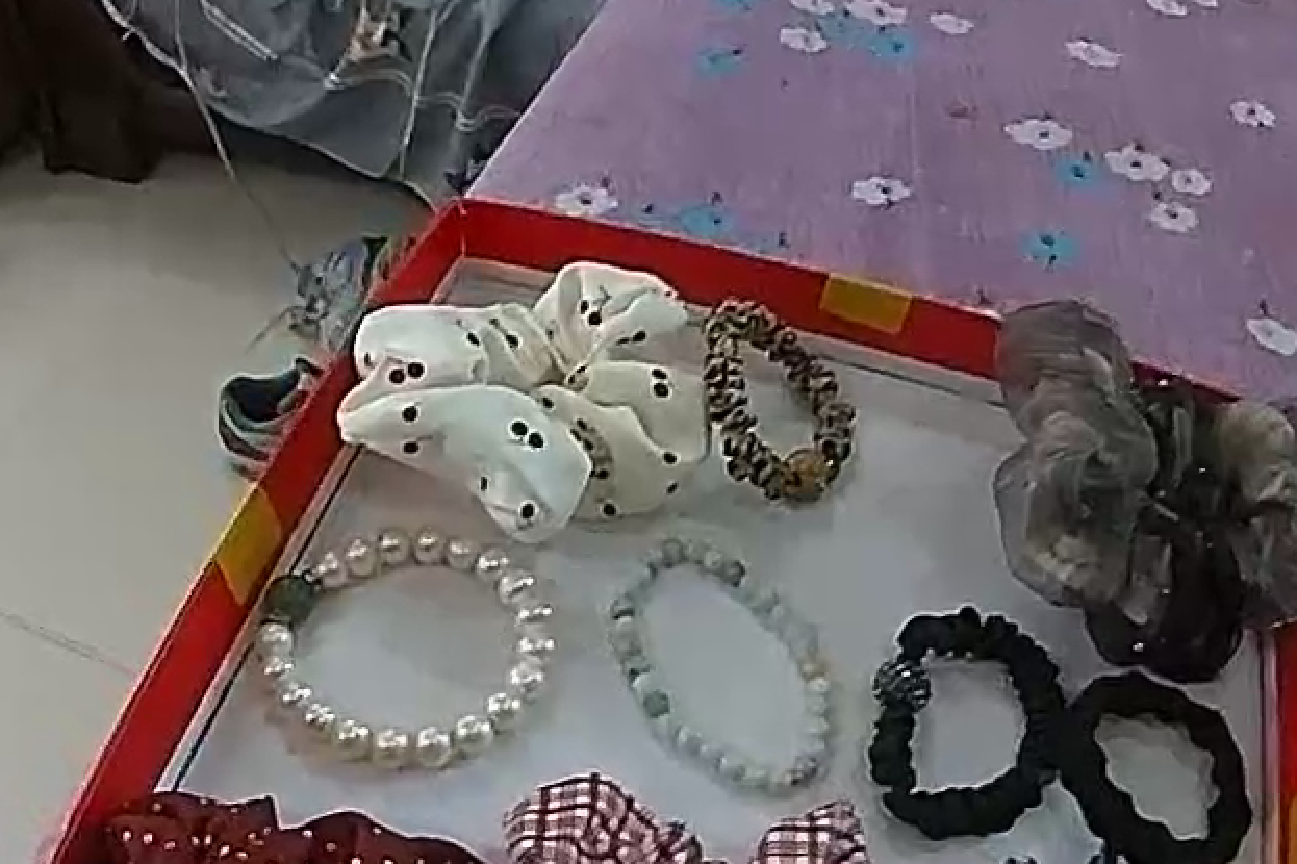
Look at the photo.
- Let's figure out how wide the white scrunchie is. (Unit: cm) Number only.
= 9.0
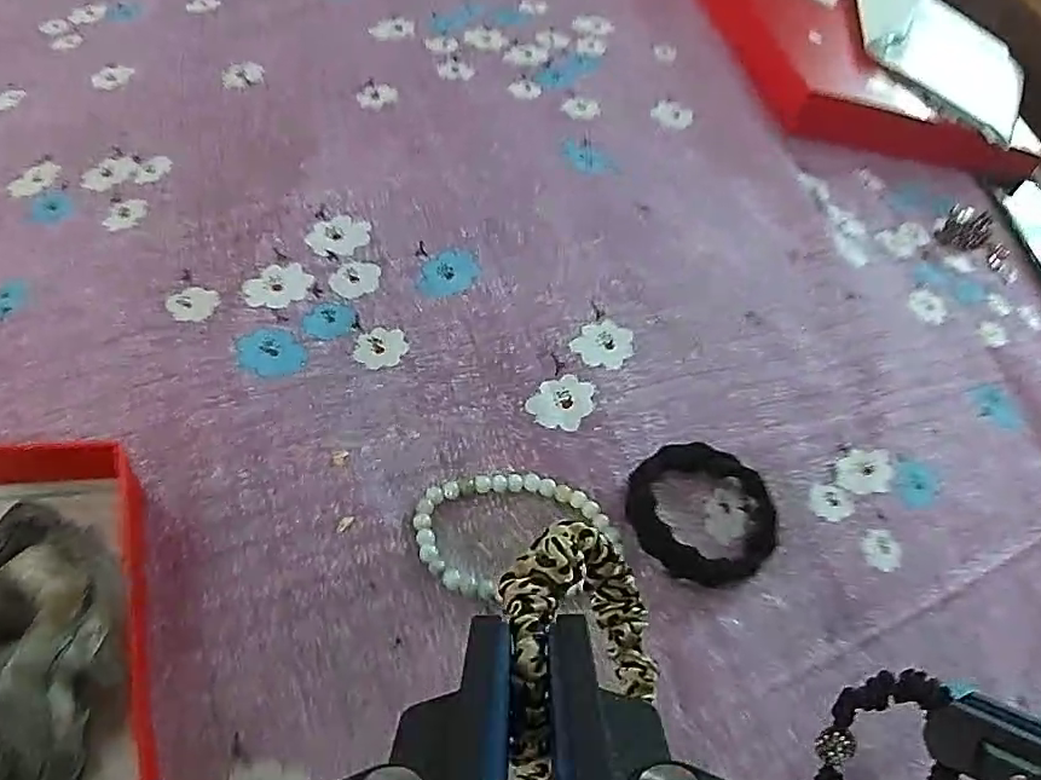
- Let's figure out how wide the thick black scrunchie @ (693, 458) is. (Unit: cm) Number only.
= 5.7
